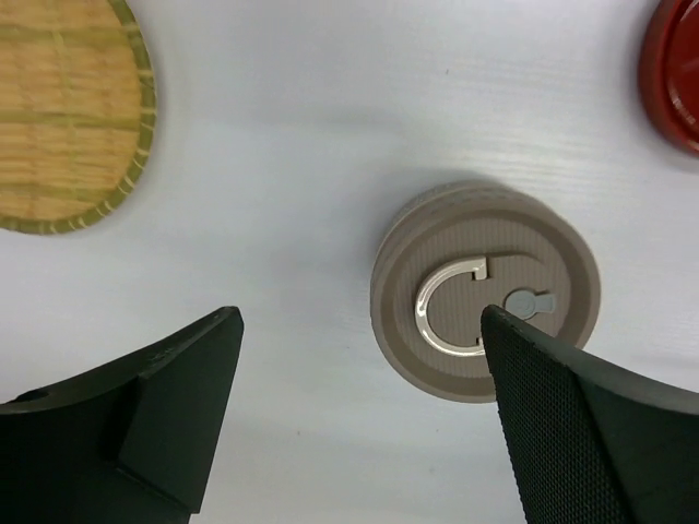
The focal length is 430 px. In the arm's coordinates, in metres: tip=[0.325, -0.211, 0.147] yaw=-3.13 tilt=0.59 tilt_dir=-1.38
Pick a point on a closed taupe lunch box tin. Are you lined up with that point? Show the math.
Closed taupe lunch box tin: at (486, 288)
Where the gripper would land: (376, 257)
Offset right in the picture ~ 0.056 m
Offset up in the picture ~ -0.013 m
Picture right, in the arm's axes = (cos(yaw), sin(yaw)) = (cos(-3.13), sin(-3.13)) = (-1.000, -0.012)
Picture up, in the arm's axes = (-sin(yaw), cos(yaw)) = (0.012, -1.000)
Move = offset right * picture right + offset up * picture up = 0.056 * (-1.000, -0.012) + (-0.013) * (0.012, -1.000) = (-0.056, 0.012) m
Goal = tip + move = (0.325, -0.211) + (-0.056, 0.012) = (0.269, -0.199) m
Length of the move = sqrt((-0.056)**2 + 0.012**2) = 0.057 m
Lined up (within 0.02 m)? 0.057 >= 0.02, so no
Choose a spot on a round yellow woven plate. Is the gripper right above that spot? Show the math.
Round yellow woven plate: at (66, 109)
Where the gripper would land: (376, 257)
Offset right in the picture ~ -0.192 m
Offset up in the picture ~ 0.077 m
Picture right, in the arm's axes = (cos(yaw), sin(yaw)) = (cos(-3.13), sin(-3.13)) = (-1.000, -0.012)
Picture up, in the arm's axes = (-sin(yaw), cos(yaw)) = (0.012, -1.000)
Move = offset right * picture right + offset up * picture up = -0.192 * (-1.000, -0.012) + 0.077 * (0.012, -1.000) = (0.193, -0.075) m
Goal = tip + move = (0.325, -0.211) + (0.193, -0.075) = (0.518, -0.286) m
Length of the move = sqrt(0.193**2 + (-0.075)**2) = 0.207 m
Lined up (within 0.02 m)? 0.207 >= 0.02, so no
